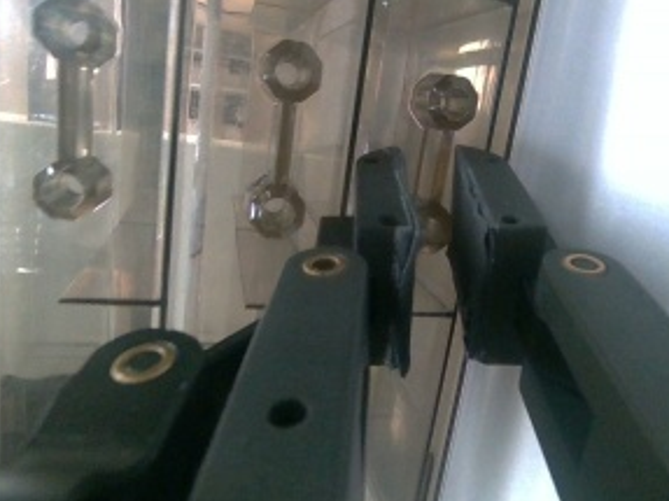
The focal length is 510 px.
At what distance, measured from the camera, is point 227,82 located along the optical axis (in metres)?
0.09

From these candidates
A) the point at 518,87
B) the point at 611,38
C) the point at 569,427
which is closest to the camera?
the point at 569,427

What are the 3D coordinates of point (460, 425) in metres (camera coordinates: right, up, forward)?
(0.033, -0.045, 0.129)

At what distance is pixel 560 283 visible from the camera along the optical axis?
64 mm

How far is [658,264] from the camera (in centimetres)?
7.2

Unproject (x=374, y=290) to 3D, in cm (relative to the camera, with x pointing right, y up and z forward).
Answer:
(0.6, -0.6, 7.8)

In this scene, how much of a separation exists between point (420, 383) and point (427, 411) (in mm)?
11

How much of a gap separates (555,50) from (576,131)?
1.9 cm

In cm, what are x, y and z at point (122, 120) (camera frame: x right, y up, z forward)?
(-3.6, 2.3, 9.1)

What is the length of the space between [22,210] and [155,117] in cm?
2.8

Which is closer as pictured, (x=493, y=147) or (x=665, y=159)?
(x=665, y=159)

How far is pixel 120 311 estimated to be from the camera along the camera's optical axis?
10.3 centimetres

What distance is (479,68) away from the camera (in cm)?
10.1

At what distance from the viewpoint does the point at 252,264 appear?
10.6cm

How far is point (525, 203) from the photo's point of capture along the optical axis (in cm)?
7.6

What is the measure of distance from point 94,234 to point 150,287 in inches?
0.56

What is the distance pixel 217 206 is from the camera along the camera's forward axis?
0.10m

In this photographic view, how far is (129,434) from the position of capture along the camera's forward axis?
0.05 m

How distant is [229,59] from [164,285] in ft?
0.15

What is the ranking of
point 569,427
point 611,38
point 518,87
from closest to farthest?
point 569,427
point 611,38
point 518,87

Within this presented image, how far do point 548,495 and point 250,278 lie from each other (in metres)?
0.07
